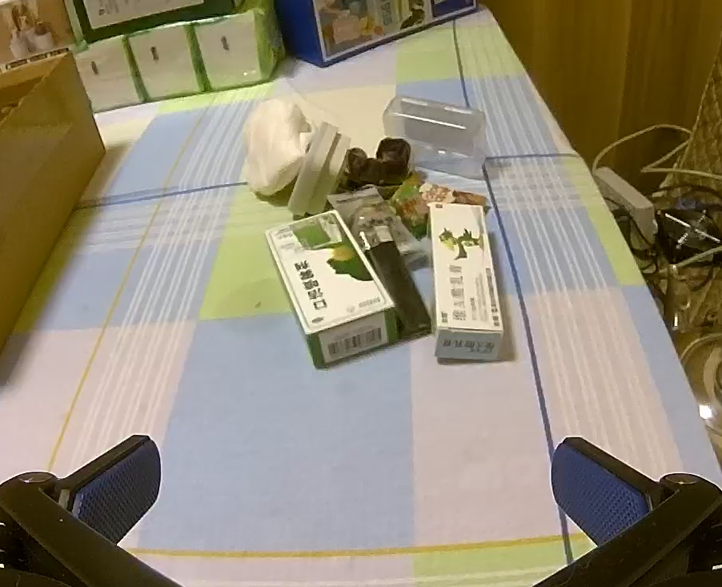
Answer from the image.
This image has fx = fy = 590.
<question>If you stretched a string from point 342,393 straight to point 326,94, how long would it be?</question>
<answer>Approx. 41.5 cm.</answer>
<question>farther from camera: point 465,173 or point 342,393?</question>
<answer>Point 465,173.</answer>
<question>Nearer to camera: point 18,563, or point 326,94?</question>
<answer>Point 18,563.</answer>
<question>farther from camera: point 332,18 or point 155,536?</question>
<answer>Point 332,18.</answer>
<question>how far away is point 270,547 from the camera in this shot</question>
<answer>Approx. 28.6 cm.</answer>
